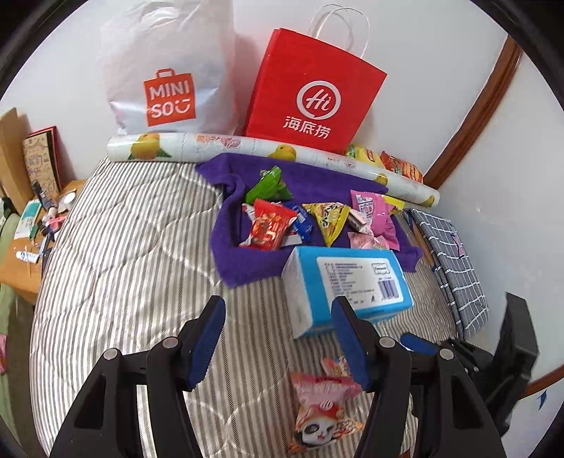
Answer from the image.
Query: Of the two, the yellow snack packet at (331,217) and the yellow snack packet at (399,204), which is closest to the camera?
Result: the yellow snack packet at (331,217)
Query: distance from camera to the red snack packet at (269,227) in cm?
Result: 25.8 centimeters
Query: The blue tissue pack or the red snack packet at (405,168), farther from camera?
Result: the red snack packet
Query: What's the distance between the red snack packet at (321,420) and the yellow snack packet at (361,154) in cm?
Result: 55.1 centimeters
